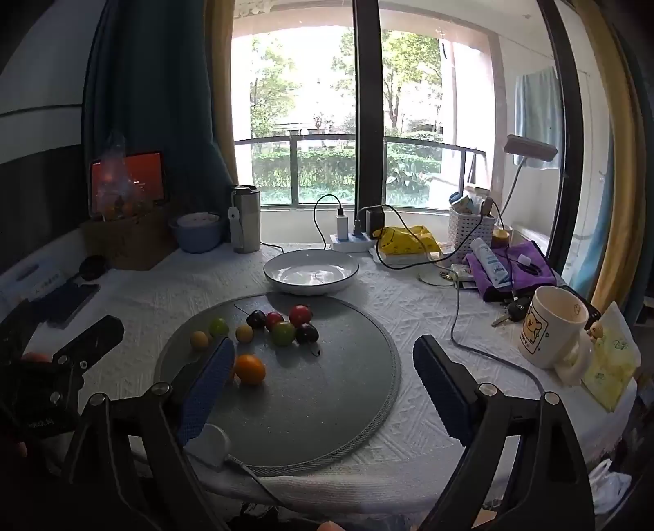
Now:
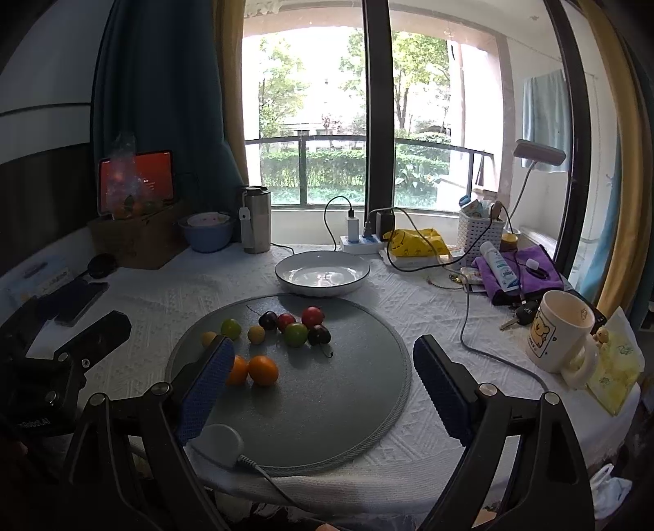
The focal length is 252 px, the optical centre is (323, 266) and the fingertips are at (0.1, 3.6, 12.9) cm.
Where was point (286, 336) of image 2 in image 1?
[274, 335]
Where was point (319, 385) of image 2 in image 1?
[307, 384]
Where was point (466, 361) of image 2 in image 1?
[457, 358]
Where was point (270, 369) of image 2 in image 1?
[257, 368]
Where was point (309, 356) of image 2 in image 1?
[297, 354]
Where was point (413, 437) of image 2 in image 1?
[402, 436]
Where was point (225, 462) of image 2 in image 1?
[212, 462]
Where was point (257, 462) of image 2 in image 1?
[244, 462]
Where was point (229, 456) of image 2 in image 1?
[216, 455]
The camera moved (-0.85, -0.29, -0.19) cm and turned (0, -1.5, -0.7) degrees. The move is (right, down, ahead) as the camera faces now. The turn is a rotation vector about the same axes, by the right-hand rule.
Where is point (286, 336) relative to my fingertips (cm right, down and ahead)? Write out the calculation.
In image 1: (274, 335)
Lens distortion: small
With the camera's turn undone = (274, 335) rotated by (0, 1.5, 0.7) degrees = (280, 334)
Shift in x = 280 - 286 = -6 px, too small to triangulate
Depth ≈ 31.2 cm
Right of the camera ≈ -4.7 cm
Down from the camera ≈ 9.0 cm
Offset = (right, down, depth) - fingertips = (-4.7, 9.0, 31.2) - (0.1, 3.6, 12.9) = (-4.8, 5.4, 18.3) cm
Would the fingertips close on that exact spot? no
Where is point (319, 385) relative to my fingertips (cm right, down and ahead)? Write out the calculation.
In image 1: (307, 384)
Lens distortion: small
With the camera's turn undone = (307, 384) rotated by (0, 1.5, 0.7) degrees = (312, 384)
Shift in x = 312 - 319 = -7 px, too small to triangulate
Depth ≈ 25.8 cm
Right of the camera ≈ -0.4 cm
Down from the camera ≈ 13.2 cm
Offset = (right, down, depth) - fingertips = (-0.4, 13.2, 25.8) - (0.1, 3.6, 12.9) = (-0.5, 9.6, 12.9) cm
Would the fingertips close on that exact spot? no
